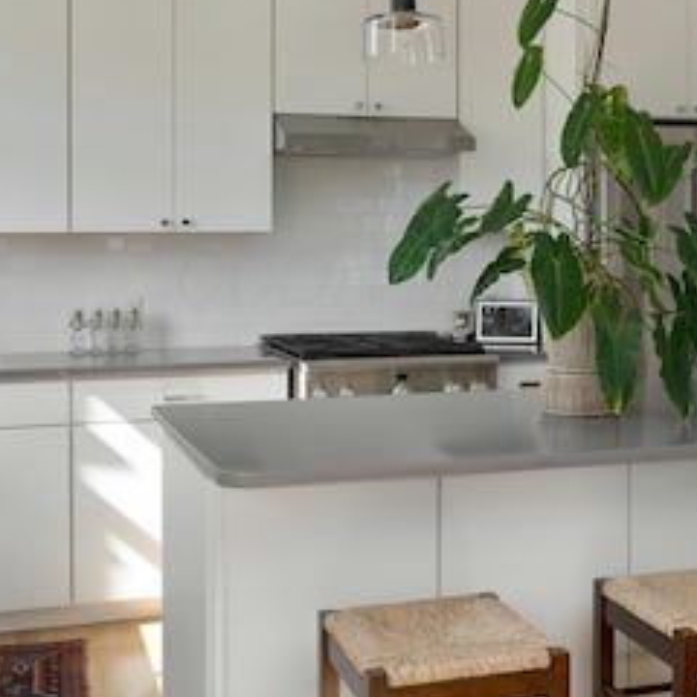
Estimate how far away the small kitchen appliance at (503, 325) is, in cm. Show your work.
Opposite edges: (474, 325), (540, 325)
True size ≈ 27.7 cm
Size in the image = 540 - 474 = 66 px
Focal length ≈ 1130 px
Distance = focal length × true size / size in the image = 1130 × 27.7 / 66 = 474.3 cm
